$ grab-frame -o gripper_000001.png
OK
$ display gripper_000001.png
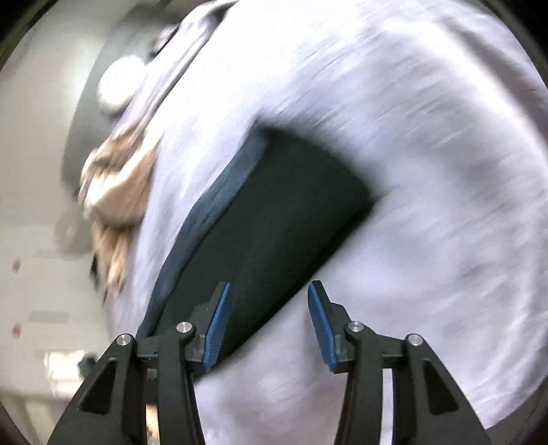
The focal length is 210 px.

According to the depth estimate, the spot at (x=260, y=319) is 163 millimeters from the camera.
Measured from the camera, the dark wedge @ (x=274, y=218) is 157 millimeters away.
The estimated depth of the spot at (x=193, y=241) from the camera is 219 millimeters.
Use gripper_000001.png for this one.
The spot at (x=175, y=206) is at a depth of 281 millimeters.
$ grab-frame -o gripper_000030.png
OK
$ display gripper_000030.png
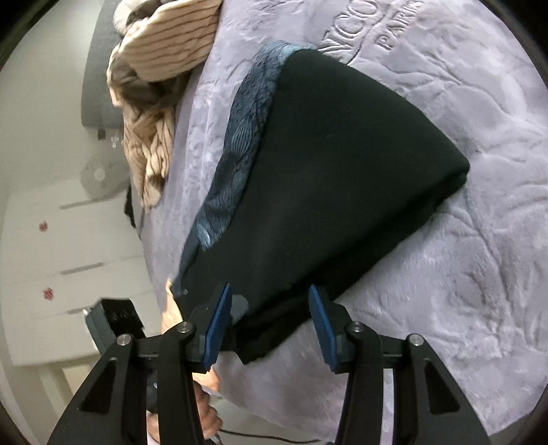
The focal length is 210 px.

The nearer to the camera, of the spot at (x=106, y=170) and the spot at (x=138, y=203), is the spot at (x=138, y=203).
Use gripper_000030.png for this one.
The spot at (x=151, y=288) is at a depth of 1673 millimeters.
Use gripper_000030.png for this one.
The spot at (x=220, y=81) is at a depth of 187 millimeters.
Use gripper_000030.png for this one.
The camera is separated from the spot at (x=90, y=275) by 1365 millimeters.
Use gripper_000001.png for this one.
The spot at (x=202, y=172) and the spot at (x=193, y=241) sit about 93 millimeters from each other.
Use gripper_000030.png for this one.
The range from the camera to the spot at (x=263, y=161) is 147 millimeters.
